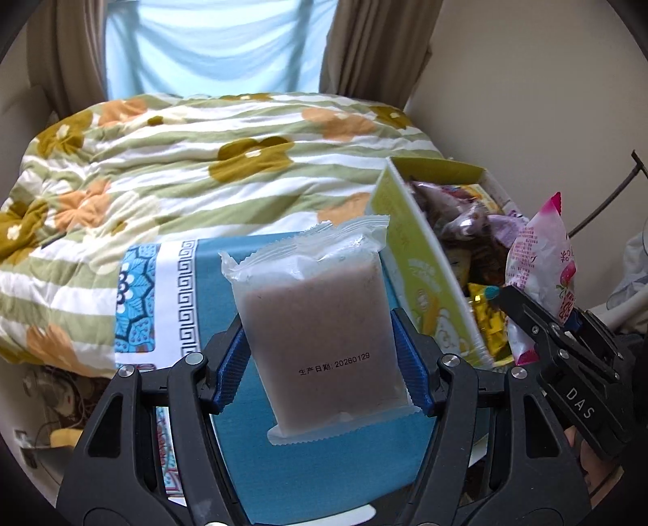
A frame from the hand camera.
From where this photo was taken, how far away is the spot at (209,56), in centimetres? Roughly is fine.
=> 92 centimetres.
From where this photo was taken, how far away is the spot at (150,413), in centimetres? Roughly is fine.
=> 6 centimetres.
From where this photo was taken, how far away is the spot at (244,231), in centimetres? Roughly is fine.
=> 60 centimetres.
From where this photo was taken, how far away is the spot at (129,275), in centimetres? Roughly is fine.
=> 30 centimetres.
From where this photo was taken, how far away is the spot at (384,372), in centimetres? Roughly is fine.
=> 11 centimetres.
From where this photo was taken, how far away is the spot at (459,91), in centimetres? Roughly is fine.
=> 89 centimetres.
